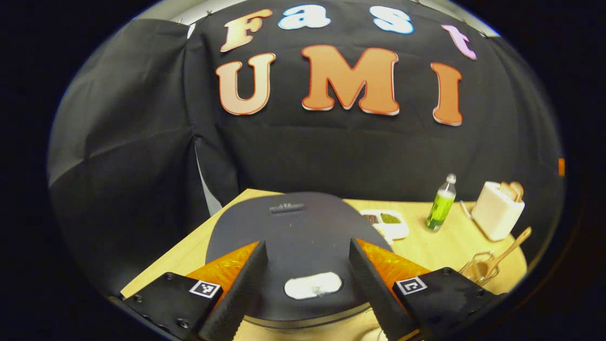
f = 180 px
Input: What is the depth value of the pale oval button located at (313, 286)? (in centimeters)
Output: 11.1 cm.
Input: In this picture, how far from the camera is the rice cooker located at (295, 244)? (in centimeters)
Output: 16.6 cm.
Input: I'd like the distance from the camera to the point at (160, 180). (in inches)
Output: 25.1 in.
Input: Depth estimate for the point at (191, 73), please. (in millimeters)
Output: 676 mm.
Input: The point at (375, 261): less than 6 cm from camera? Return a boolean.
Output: False
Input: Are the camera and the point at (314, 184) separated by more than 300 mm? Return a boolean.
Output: True
